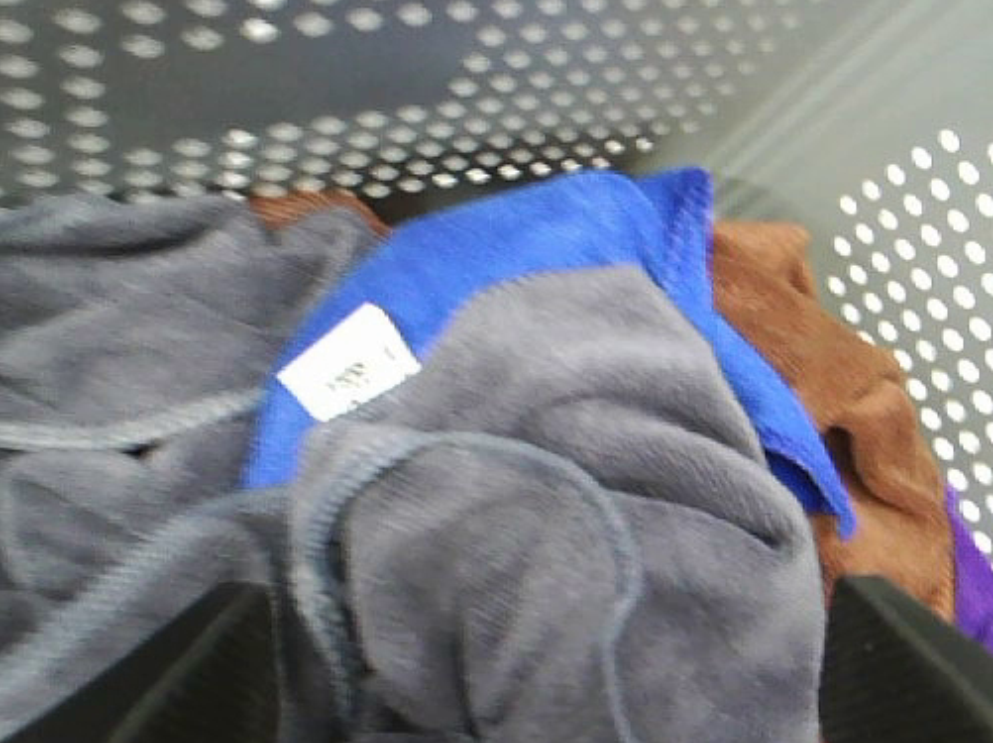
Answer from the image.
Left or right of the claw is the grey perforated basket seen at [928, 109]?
right
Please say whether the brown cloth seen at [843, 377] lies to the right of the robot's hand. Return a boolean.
True
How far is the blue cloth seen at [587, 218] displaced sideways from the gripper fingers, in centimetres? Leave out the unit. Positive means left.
-1.2
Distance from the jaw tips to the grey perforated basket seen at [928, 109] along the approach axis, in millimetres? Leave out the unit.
174
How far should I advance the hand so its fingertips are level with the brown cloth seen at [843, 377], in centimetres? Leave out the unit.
13.4
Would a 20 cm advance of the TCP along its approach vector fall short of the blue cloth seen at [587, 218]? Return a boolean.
False
